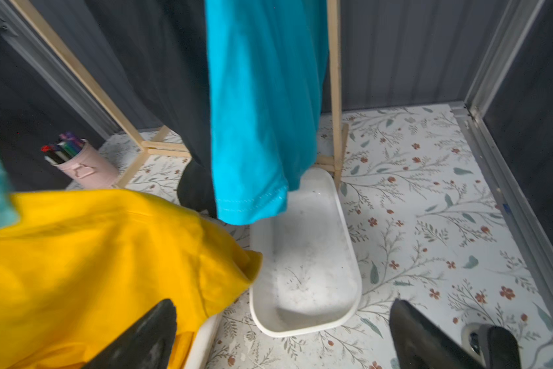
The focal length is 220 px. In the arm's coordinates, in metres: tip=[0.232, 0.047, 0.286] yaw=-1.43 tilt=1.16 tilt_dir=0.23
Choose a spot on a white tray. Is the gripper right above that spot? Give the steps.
White tray: at (305, 293)
Going straight down, the gripper lands at: (325, 361)
Error right in the image ≈ -0.025 m
Error up in the image ≈ 0.082 m
Image right, in the arm's axes = (cos(yaw), sin(yaw)) = (cos(-1.43), sin(-1.43)) = (0.140, -0.990)
Image up, in the arm's axes = (-sin(yaw), cos(yaw)) = (0.990, 0.140)
Move = error right × image right + error up × image up = -0.025 × (0.140, -0.990) + 0.082 × (0.990, 0.140) = (0.078, 0.036) m
Goal = tip + move = (0.232, 0.047) + (0.078, 0.036) = (0.310, 0.083) m
Distance to move = √(0.078² + 0.036²) = 0.086 m
Lined up (within 0.02 m)? 0.086 ≥ 0.02, so no
